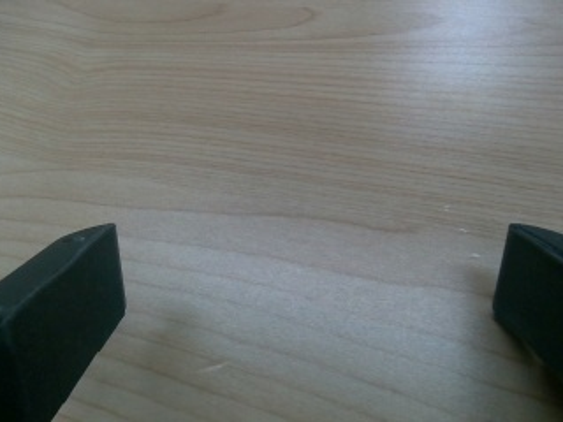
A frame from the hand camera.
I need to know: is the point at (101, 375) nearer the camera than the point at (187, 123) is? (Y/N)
Y.
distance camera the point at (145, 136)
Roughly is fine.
Approx. 14 centimetres.
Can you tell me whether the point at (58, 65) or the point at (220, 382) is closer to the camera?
The point at (220, 382).
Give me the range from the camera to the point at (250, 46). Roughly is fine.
Approx. 16 centimetres.
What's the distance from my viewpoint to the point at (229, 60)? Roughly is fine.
Approx. 15 centimetres.
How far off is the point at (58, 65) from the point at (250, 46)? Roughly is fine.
Approx. 9 centimetres.
